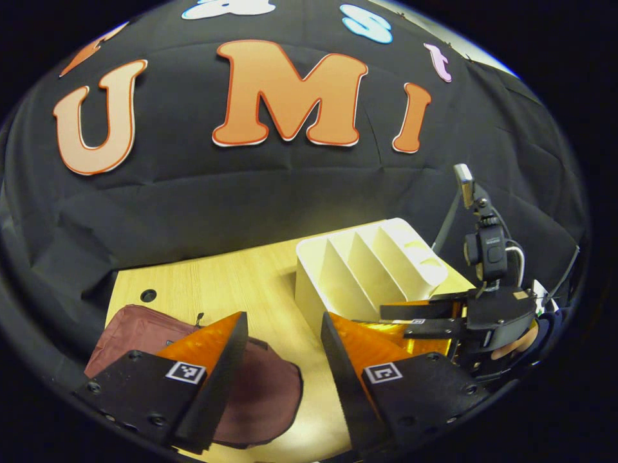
Report the depth value at the pale wooden table seen at (229,283). Answer in a sentence.
The photo places the pale wooden table seen at (229,283) at a depth of 561 mm.

What's the distance from my viewpoint to the creased black cloth wall seen at (190,193)? Answer in a sentence.
From the viewpoint of this photo, the creased black cloth wall seen at (190,193) is 450 mm away.

How far back is pixel (149,344) relative to pixel (180,368), as seen by the camera? Answer in a sentence.
Relative to the camera, pixel (149,344) is deeper than pixel (180,368) by 208 mm.

Depth check: is pixel (394,182) in front of pixel (243,224) from the camera's point of view?
No.

I'd like to know the distance between the creased black cloth wall seen at (190,193) and pixel (243,224). Answer in a sentence.
The estimated distance from pixel (243,224) to the creased black cloth wall seen at (190,193) is 205 mm.

How far would I have to move to get from the pale wooden table seen at (229,283) to pixel (171,303) in a straight line? Answer in a sentence.
The distance of the pale wooden table seen at (229,283) from pixel (171,303) is about 193 mm.

